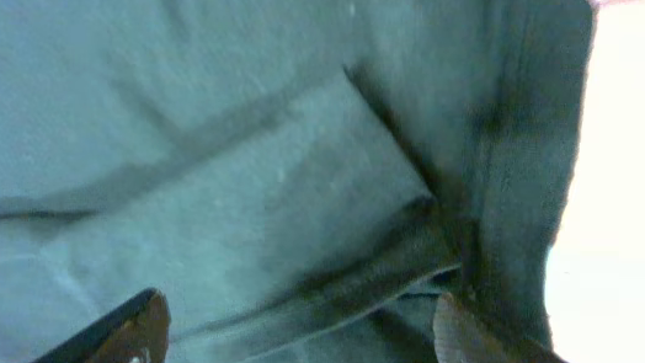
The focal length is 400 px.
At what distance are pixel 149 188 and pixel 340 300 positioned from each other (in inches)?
4.11

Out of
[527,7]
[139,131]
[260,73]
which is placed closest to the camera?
[527,7]

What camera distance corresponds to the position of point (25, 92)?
0.644 ft

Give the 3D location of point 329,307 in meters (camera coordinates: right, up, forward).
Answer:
(0.003, -0.055, 0.179)

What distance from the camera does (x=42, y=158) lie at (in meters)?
0.202

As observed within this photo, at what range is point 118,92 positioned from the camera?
18.3 centimetres

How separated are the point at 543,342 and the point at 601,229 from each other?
4.8 centimetres

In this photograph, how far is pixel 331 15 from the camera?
150 millimetres

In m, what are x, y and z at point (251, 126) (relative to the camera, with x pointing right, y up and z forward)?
(-0.031, 0.024, 0.170)

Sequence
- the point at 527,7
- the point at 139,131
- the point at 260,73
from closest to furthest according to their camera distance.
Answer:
the point at 527,7 < the point at 260,73 < the point at 139,131

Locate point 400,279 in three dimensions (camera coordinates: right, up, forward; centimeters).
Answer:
(3.2, -4.0, 16.7)

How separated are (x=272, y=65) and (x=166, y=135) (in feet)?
0.205

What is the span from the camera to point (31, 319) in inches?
8.87

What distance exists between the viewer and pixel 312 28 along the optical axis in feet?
0.503

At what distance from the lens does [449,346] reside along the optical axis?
0.291 ft

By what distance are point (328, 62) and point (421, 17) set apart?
38mm

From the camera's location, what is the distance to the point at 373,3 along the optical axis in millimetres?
145

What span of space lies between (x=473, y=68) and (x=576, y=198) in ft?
0.194

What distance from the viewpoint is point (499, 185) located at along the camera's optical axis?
5.89 inches

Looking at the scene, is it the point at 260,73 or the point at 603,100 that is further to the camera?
the point at 260,73

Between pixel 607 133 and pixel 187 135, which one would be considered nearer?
pixel 607 133

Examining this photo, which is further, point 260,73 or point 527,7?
point 260,73
